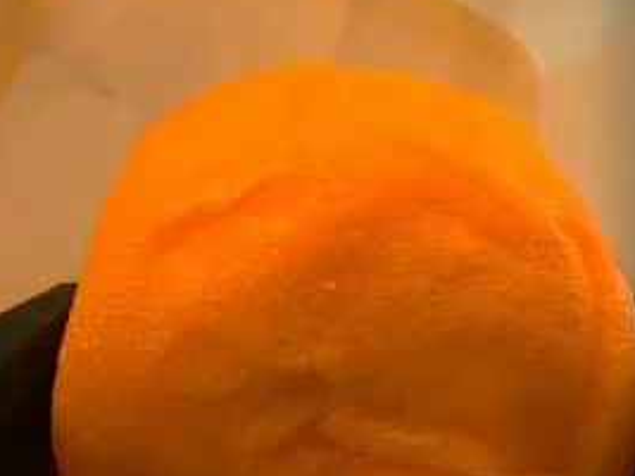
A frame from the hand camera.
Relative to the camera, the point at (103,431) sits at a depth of 3.0 inches.
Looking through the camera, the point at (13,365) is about 3.1 inches away.
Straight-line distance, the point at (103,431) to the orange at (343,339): 1.0 inches.
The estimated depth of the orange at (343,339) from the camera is 3.1 inches.
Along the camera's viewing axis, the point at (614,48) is 11.3 inches out.
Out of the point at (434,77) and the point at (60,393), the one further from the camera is the point at (434,77).
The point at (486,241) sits 3.1 inches from the camera.
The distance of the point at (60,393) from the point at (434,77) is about 8.5 inches.
